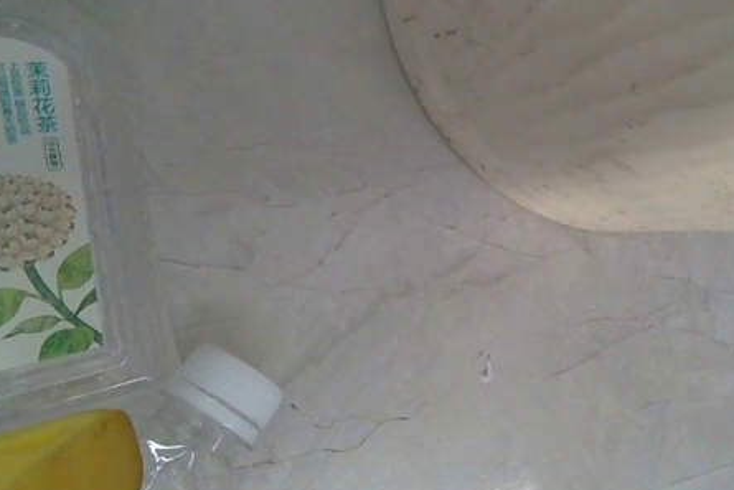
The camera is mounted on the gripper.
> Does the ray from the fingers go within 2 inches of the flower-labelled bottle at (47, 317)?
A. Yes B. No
B. No
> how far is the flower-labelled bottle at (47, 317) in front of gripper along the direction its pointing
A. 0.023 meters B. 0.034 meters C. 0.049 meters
C. 0.049 meters
